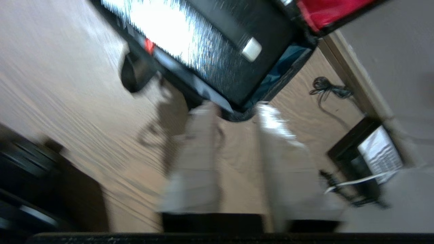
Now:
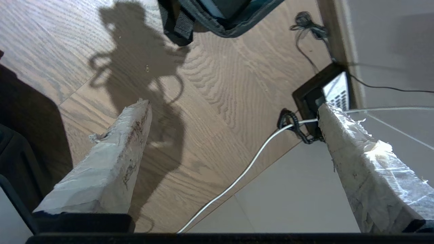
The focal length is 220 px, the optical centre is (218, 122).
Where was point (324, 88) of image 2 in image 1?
[361, 145]
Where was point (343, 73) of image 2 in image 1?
[381, 127]
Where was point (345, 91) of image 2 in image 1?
[389, 145]
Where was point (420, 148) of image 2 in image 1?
out of view
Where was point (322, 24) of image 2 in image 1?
[342, 84]
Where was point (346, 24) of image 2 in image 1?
[366, 83]
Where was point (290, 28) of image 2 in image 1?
[309, 93]
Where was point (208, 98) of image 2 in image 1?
[237, 168]
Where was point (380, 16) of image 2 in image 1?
[399, 74]
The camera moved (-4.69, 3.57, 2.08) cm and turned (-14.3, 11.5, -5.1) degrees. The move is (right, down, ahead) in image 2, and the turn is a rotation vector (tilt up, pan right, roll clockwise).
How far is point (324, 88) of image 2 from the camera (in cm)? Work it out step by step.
In image 1: (361, 145)
Lens distortion: small
With the camera's turn undone = (361, 145) rotated by (14.3, -11.5, 5.1) degrees = (305, 100)
Parallax in x = 305 - 324 = -19 px
Pixels from centre = 305 - 218 = 87 px
Depth = (focal length * move right - pixels from centre * move ahead) / parallax = (220 * (-4.69) - 87 * 2.08) / (-19) = (-1031.8 - 180.96) / (-19) = -1212.76 / (-19) = 63.8 cm
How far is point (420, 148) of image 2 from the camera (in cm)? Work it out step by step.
In image 1: out of view, so can't triangulate
Depth by eye: about 58.7 cm
